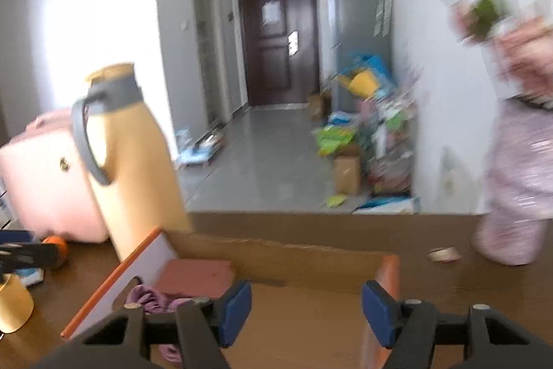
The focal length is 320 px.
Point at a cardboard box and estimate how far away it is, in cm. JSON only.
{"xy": [348, 160], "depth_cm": 202.0}
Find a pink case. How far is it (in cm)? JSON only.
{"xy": [42, 171], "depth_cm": 40.9}
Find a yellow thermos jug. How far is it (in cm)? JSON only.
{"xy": [120, 140], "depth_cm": 34.9}
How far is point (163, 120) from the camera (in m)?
2.528
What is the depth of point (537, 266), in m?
0.400
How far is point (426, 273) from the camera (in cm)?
42.0
